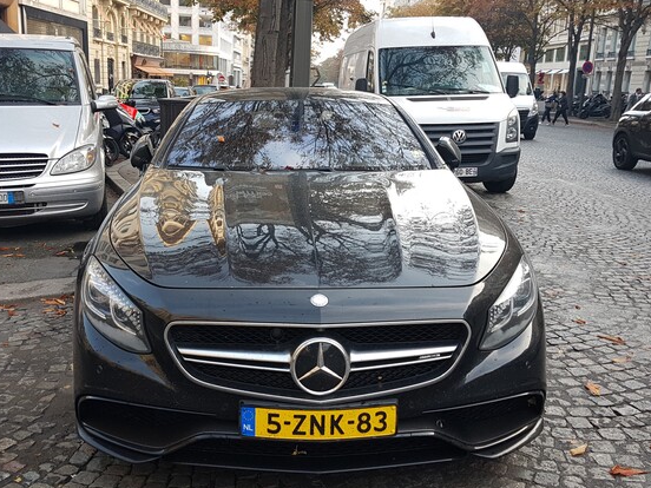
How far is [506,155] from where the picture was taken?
9439mm

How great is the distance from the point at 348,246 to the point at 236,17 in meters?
33.0

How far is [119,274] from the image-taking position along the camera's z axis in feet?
8.64

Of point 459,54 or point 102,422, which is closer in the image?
point 102,422

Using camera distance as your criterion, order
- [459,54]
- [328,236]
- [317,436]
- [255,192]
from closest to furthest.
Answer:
[317,436], [328,236], [255,192], [459,54]

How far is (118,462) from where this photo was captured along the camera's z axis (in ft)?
9.38

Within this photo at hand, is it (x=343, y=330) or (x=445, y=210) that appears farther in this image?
(x=445, y=210)

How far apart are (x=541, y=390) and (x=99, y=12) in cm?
5038

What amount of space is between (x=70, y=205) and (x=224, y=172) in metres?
3.23

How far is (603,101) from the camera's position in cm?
3904

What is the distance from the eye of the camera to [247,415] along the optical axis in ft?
7.80

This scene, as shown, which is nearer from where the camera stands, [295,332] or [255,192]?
[295,332]

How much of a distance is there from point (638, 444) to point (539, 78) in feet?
207

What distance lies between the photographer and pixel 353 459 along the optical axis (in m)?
2.47

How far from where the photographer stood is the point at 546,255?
6602 mm

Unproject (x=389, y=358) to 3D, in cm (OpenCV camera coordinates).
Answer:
(23, 41, 246)

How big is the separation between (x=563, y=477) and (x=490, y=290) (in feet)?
2.90

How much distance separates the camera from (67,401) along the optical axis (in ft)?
11.2

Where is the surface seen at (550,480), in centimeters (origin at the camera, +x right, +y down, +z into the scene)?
(91, 96, 282)

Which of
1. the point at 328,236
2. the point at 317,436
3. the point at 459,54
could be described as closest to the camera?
the point at 317,436

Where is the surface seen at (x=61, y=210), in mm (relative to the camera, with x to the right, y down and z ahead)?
(-2438, -311, 6344)

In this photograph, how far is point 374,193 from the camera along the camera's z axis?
134 inches

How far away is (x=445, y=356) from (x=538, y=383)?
0.42 meters
